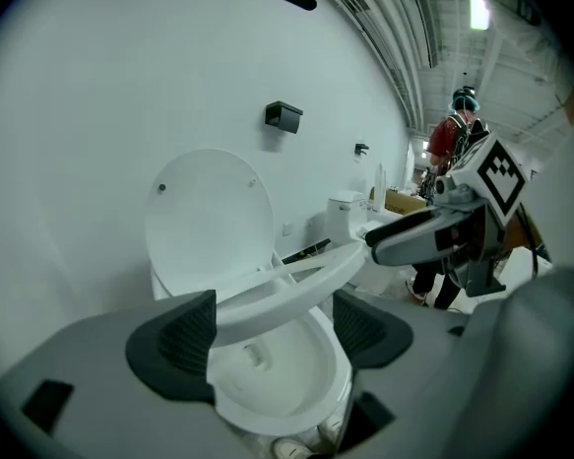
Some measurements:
<question>Do you have the upright lid in sight?</question>
<answer>yes</answer>
<question>Tell me the distance between the camera and the surface at (339, 160). (Unit: centimetres) Roughly is fine. Digits only.</question>
<answer>122</answer>
<question>depth of the surface at (177, 100)
(Unit: centimetres) Roughly is fine. Digits only.</question>
<answer>36</answer>
